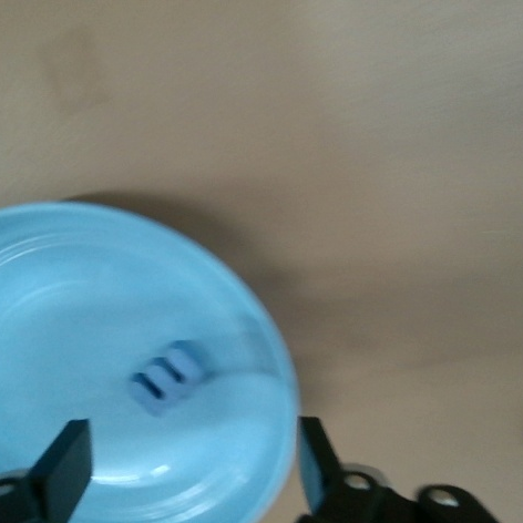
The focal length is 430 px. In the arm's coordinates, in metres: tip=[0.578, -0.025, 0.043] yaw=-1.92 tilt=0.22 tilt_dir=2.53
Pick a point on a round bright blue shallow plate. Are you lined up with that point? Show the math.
Round bright blue shallow plate: pixel (16, 329)
Spot straight below the gripper: (207, 368)
Offset right in the image ≈ -0.094 m
Offset up in the image ≈ 0.020 m
Image right, in the arm's axes = (cos(yaw), sin(yaw)) = (cos(-1.92), sin(-1.92)) = (-0.342, -0.940)
Image up, in the arm's axes = (-sin(yaw), cos(yaw)) = (0.940, -0.342)
Move = offset right × image right + offset up × image up = -0.094 × (-0.342, -0.940) + 0.020 × (0.940, -0.342) = (0.051, 0.082) m
New position = tip + move = (0.578, -0.025) + (0.051, 0.082) = (0.629, 0.057) m
Length of the move = √(0.051² + 0.082²) = 0.097 m
Lined up (within 0.02 m)? 0.097 ≥ 0.02, so no
